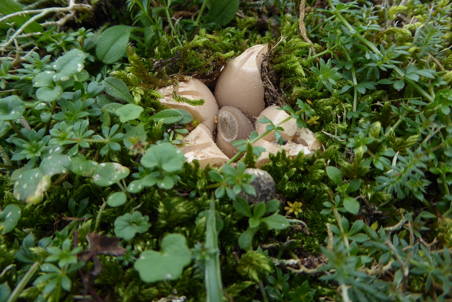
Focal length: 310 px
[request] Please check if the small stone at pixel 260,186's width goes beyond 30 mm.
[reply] No
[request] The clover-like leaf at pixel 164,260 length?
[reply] 18 mm
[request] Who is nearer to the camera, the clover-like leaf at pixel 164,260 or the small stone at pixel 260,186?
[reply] The clover-like leaf
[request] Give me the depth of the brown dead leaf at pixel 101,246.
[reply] 109 mm
